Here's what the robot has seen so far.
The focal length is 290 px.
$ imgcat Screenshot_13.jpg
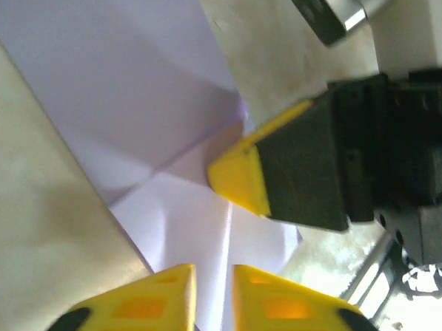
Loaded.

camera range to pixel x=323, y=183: 0.123m.
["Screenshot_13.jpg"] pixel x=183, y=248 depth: 0.147m.
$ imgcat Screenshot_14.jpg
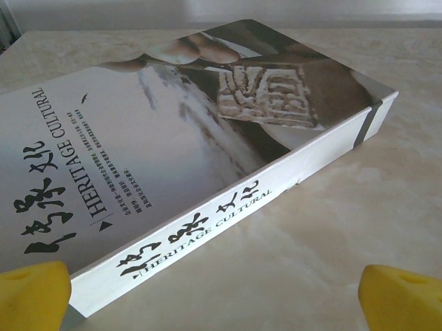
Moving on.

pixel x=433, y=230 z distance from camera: 0.183m.
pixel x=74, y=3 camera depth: 0.384m.
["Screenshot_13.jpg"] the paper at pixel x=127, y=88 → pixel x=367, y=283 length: 0.254m.
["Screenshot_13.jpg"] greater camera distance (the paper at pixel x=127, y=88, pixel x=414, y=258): The paper at pixel x=127, y=88.
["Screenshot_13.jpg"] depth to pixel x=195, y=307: 0.150m.
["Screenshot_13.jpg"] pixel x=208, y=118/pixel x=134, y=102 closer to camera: Pixel x=134, y=102.
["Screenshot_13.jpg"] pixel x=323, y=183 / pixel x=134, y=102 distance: 0.092m.
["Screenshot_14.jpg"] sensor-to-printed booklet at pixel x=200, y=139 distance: 0.180m.
